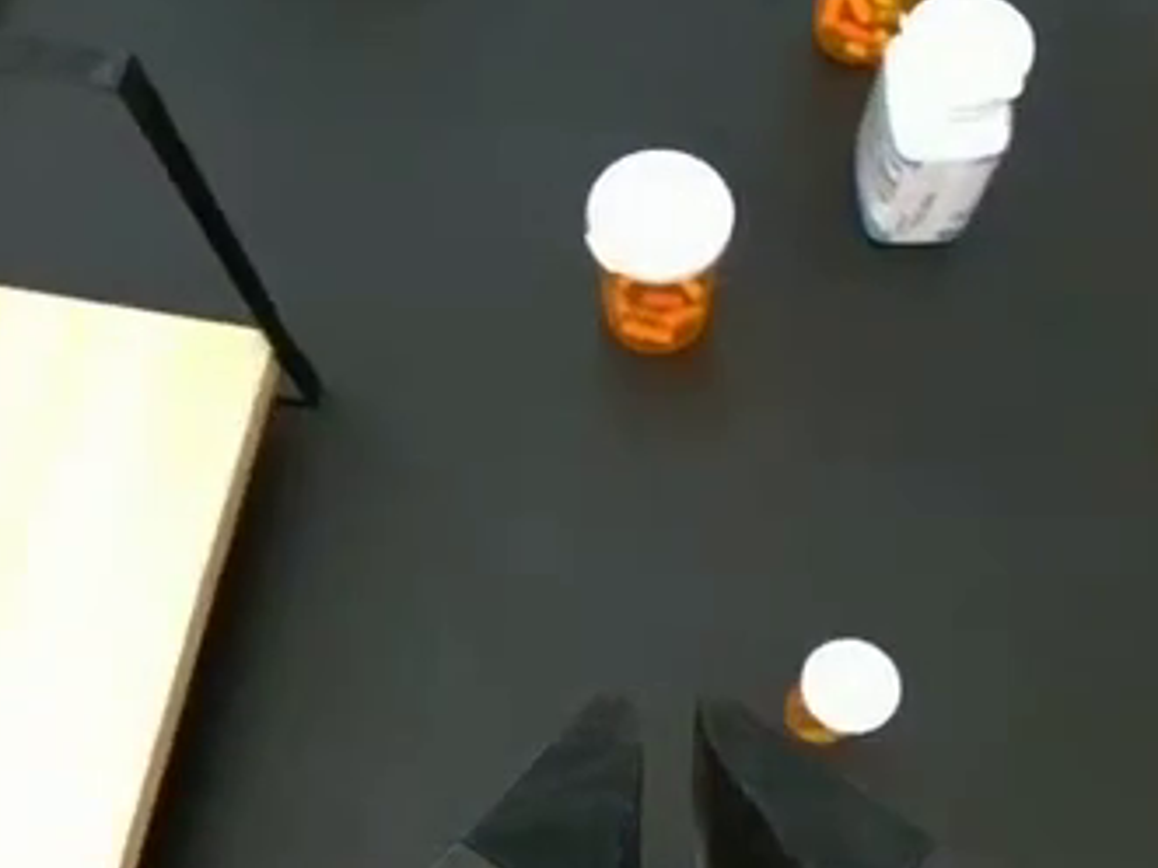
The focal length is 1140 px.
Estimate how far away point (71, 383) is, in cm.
38.1
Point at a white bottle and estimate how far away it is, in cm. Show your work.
Pixel: (960, 54)
Endpoints: (871, 96), (1011, 142)
Size in the image = sqrt((1011 - 871)^2 + (142 - 96)^2) = 147 px
True size: about 4.9 cm
Distance from the camera = focal length * true size / size in the image = 1140 * 4.9 / 147 = 38.0 cm
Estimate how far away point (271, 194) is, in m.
0.449
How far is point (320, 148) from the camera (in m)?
0.454
